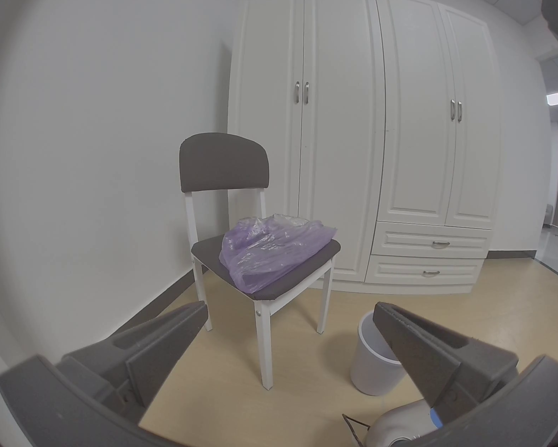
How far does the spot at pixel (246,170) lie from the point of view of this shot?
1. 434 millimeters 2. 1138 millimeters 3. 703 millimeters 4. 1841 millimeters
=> 3
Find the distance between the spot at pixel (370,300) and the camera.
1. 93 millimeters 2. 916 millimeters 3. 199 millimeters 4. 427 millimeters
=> 2
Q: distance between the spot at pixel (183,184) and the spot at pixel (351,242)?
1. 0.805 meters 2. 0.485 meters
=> 1
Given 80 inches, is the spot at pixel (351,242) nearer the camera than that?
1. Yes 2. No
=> 1
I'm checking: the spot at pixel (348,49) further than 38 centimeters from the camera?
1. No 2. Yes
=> 2
